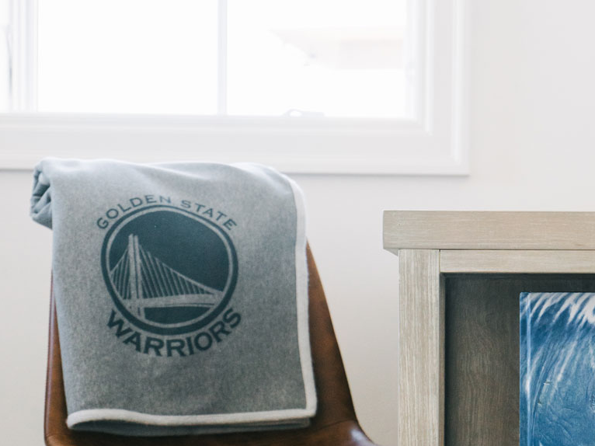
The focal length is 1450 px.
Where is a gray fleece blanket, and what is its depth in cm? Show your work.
Position in the image: (179, 296)
Endpoints: (84, 163), (271, 426)
Span in the image = sqrt((271 - 84)^2 + (426 - 163)^2) = 323 px
Physical span ≈ 40.9 cm
Depth = focal length * physical span / span in the image = 1450 * 40.9 / 323 = 183.6 cm
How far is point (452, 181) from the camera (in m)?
2.194
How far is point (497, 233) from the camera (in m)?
1.210
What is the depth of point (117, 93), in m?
2.315
